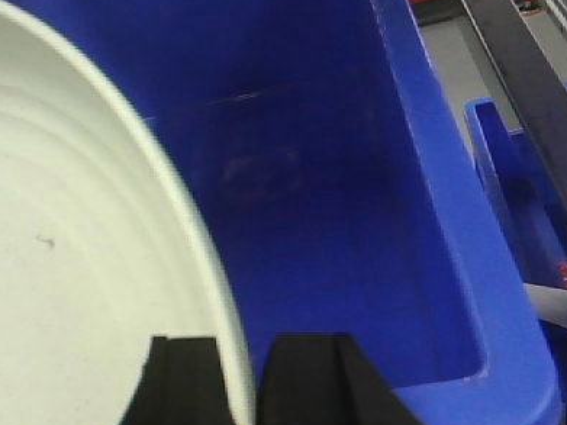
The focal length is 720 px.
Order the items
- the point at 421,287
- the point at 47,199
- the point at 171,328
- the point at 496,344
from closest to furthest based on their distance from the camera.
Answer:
the point at 171,328 → the point at 47,199 → the point at 496,344 → the point at 421,287

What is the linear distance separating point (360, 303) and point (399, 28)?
7.22 inches

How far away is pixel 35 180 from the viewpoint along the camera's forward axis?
0.558 feet

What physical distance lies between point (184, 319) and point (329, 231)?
1.158 feet

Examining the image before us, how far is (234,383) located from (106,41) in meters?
0.55

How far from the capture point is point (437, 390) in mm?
193

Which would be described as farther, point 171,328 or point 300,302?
point 300,302

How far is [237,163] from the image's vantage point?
574 mm

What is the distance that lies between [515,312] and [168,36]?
464 millimetres

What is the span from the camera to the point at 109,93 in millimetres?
139

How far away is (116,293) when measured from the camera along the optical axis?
160mm

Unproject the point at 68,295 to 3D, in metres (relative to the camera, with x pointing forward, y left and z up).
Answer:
(0.167, 0.050, -0.019)

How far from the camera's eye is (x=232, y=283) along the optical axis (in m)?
0.49

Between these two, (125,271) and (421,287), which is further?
(421,287)

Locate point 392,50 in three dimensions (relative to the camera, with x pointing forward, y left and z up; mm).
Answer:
(313, -47, 71)

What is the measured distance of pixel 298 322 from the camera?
44.8cm

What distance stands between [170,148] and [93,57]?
0.341ft

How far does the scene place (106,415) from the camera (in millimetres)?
156

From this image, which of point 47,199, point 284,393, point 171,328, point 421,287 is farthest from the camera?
point 421,287

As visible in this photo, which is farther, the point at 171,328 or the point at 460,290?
the point at 460,290

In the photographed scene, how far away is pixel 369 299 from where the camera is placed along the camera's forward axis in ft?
1.46

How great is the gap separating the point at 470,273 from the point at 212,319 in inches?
4.76

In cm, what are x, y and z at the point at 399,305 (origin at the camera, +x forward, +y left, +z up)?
(43.4, -6.9, -5.5)
